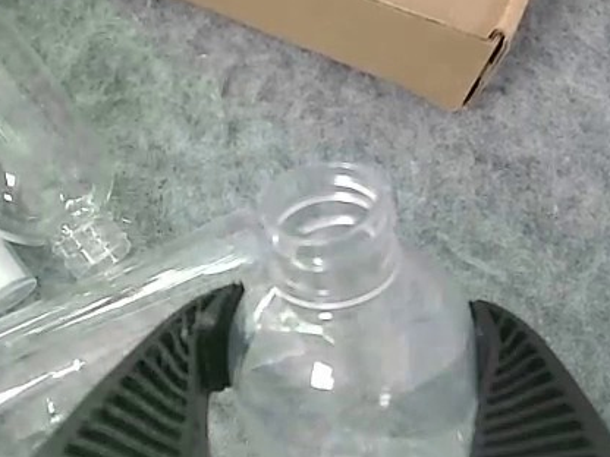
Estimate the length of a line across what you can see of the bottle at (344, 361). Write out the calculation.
Physical size ≈ 4.3 cm
Edges: (232, 361), (474, 361)
Apparent size = 474 - 232 = 242 px
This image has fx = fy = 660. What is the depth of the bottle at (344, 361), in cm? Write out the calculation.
Distance from the camera = focal length · physical size / apparent size = 660 · 4.3 / 242 = 11.7 cm
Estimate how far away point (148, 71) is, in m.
0.233
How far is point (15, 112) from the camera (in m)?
0.227
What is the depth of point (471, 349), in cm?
11.7
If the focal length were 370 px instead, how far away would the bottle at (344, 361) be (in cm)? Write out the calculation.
Distance from the camera = focal length · physical size / apparent size = 370 · 4.3 / 242 = 6.6 cm
